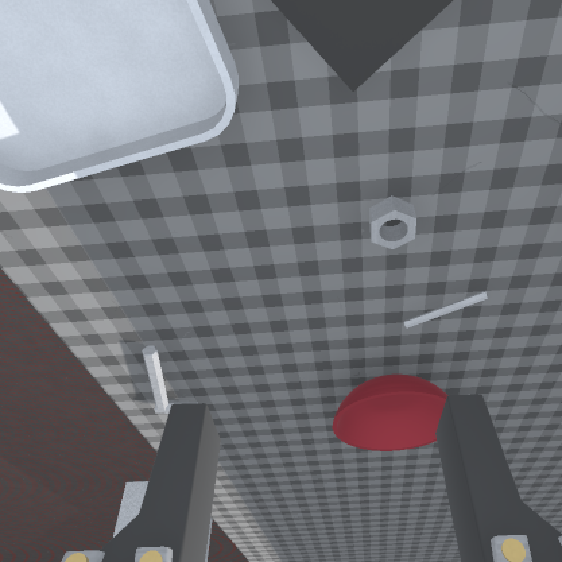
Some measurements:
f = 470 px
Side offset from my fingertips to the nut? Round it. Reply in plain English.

About 0.03 metres to the right, I think.

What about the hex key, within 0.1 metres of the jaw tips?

nope

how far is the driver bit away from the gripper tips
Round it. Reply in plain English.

Estimated at 0.15 metres.

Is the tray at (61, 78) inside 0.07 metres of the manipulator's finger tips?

nope

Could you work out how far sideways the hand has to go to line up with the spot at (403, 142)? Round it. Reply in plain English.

Maybe 0.03 metres to the right.

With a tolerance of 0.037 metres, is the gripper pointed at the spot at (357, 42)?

nope

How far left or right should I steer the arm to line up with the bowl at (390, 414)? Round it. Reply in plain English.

0.05 metres to the right, more or less.

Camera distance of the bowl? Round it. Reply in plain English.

Its depth is about 0.34 metres.

